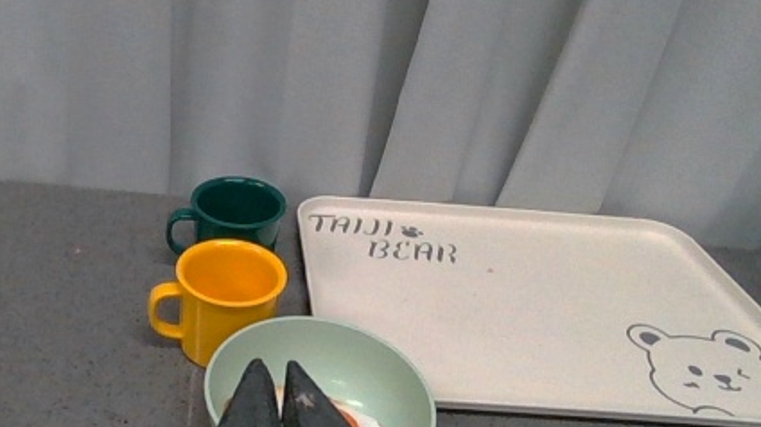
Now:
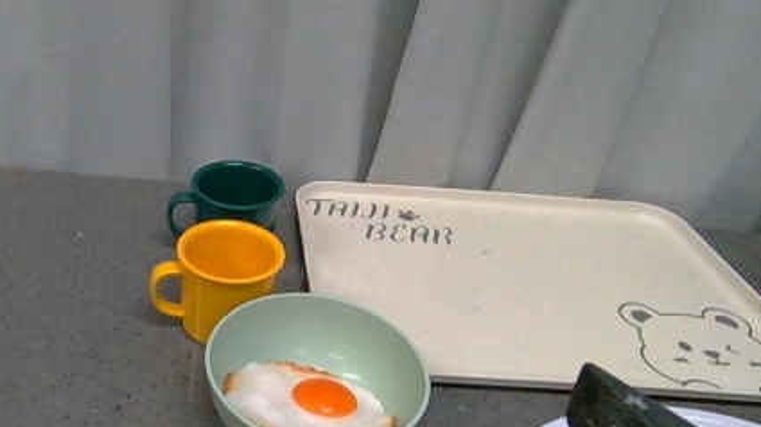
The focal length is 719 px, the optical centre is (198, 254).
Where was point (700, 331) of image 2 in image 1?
[711, 354]
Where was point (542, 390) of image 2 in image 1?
[549, 416]
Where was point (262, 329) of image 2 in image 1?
[264, 353]
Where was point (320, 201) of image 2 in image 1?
[322, 217]
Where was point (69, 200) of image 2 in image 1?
[66, 214]
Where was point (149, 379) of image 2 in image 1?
[147, 404]
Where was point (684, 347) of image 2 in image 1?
[694, 371]
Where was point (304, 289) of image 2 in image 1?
[305, 309]
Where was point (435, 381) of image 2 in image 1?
[440, 407]
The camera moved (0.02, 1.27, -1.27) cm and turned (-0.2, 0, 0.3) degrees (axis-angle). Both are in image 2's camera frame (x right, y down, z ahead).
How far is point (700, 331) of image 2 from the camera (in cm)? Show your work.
Match in image 1: (711, 354)
Lens distortion: too large to triangulate
Estimated depth: about 57.3 cm
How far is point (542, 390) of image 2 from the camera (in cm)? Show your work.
Match in image 1: (549, 416)
Lens distortion: small
Corrected for the turn = (549, 416) rotated by (0.2, 0, -0.3) degrees = (550, 412)
Disparity in y = 412 - 390 = 22 px
Pixels from centre = 412 - 254 = 158 px
Depth = (focal length * move down - pixels from centre * move ahead) / disparity = (719 * 1.27 - 158 * (-1.27)) / 22 = (913.13 - (-200.66)) / 22 = 1113.79 / 22 = 50.6 cm
